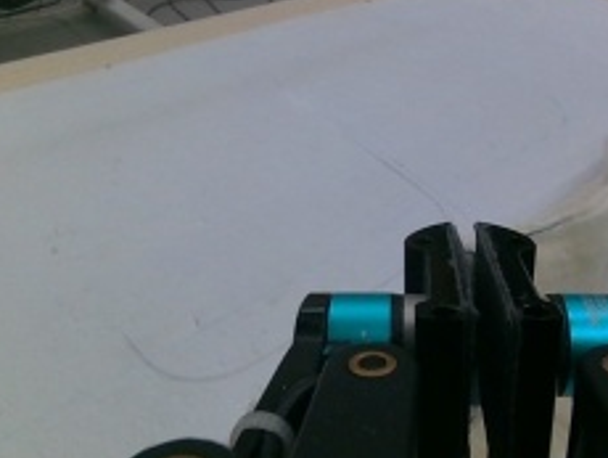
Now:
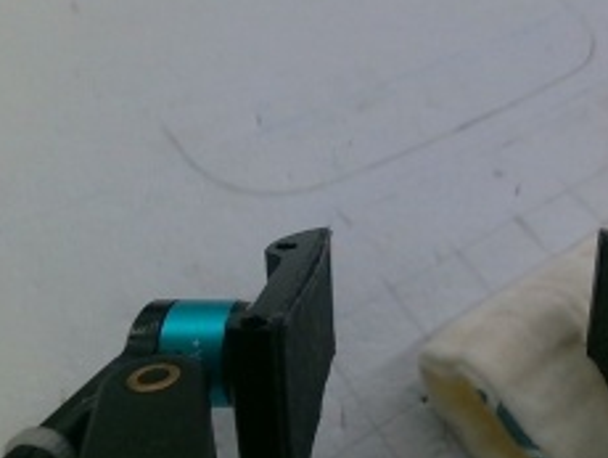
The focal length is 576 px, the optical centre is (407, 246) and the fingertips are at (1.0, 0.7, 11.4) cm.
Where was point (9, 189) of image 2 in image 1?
[13, 402]
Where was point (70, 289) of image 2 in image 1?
out of view
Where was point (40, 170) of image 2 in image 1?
[36, 384]
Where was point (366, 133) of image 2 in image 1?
[276, 321]
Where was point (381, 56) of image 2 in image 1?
[288, 257]
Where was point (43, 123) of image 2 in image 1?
[36, 346]
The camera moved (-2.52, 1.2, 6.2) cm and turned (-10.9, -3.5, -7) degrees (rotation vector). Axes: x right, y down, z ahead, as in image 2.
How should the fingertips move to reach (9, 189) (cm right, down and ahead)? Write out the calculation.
Match in image 1: (13, 402)
Lens distortion: small
Without the rotation = (13, 402) rotated by (10.9, 3.5, 7) degrees = (63, 242)
Shift in x = 63 - 9 = 54 px
Pixels from centre = 63 - 407 = -344 px
Depth = (focal length · move right - pixels from centre · move ahead) / shift = (576 · (-2.52) - (-344) · 6.2) / 54 = (-1451.52 - (-2132.8)) / 54 = 681.28 / 54 = 12.6 cm
Right of the camera = (x - centre x) · depth / focal length = (9 - 407) · 12.6 / 576 = -8.7 cm
Down from the camera = (y - centre y) · depth / focal length = (189 - 246) · 12.6 / 576 = -1.2 cm
Offset = (right, down, depth) - fingertips = (-8.7, -1.2, 12.6) - (1.0, 0.7, 11.4) = (-9.7, -1.9, 1.2) cm
Is that point where the fingertips would close? no
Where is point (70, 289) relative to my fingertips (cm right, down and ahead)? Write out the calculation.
Match in image 1: out of view, so can't triangulate
Depth ≈ 12.0 cm
Right of the camera = (x - centre x) · depth / focal length = (70 - 407) · 12.0 / 576 = -7.0 cm
Down from the camera = (y - centre y) · depth / focal length = (289 - 246) · 12.0 / 576 = 0.9 cm
Offset = (right, down, depth) - fingertips = (-7.0, 0.9, 12.0) - (1.0, 0.7, 11.4) = (-8.0, 0.2, 0.6) cm
Is that point where the fingertips would close? no
